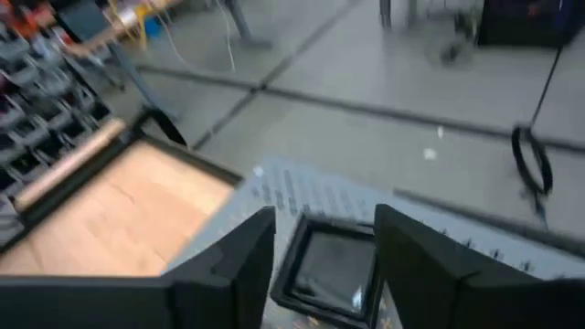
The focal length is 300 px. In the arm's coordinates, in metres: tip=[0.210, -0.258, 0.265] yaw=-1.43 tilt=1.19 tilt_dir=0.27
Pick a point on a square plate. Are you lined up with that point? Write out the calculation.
Square plate: at (335, 265)
Going straight down, the gripper lands at: (357, 303)
Gap right in the image ~ -0.011 m
Gap up in the image ~ 0.024 m
Image right, in the arm's axes = (cos(yaw), sin(yaw)) = (cos(-1.43), sin(-1.43)) = (0.140, -0.990)
Image up, in the arm's axes = (-sin(yaw), cos(yaw)) = (0.990, 0.140)
Move = gap right * image right + gap up * image up = -0.011 * (0.140, -0.990) + 0.024 * (0.990, 0.140) = (0.022, 0.014) m
New position = tip + move = (0.210, -0.258) + (0.022, 0.014) = (0.232, -0.244) m
Length of the move = sqrt(0.022**2 + 0.014**2) = 0.026 m
Lined up (within 0.02 m)? 0.026 >= 0.02, so no
